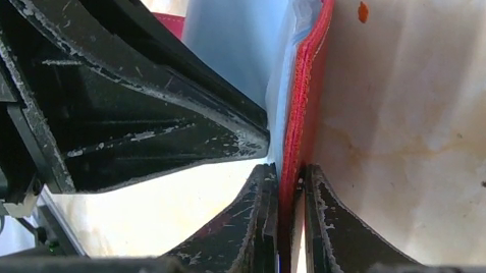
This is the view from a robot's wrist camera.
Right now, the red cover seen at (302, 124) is 2 cm from the gripper tips.
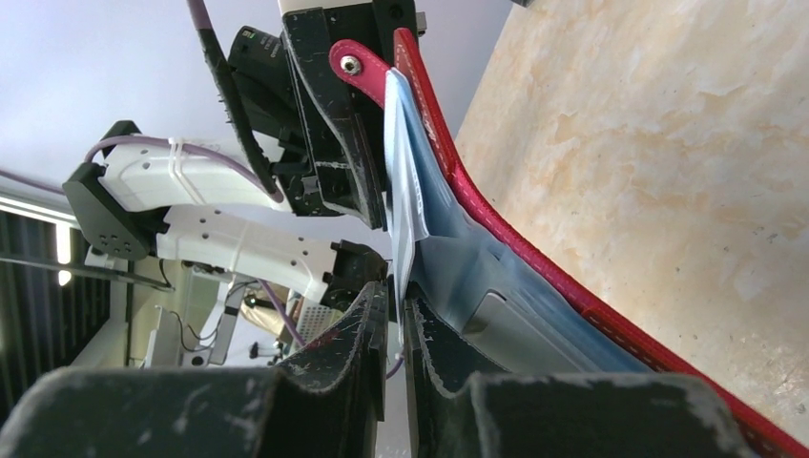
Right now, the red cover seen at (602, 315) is 7 cm from the gripper tips.
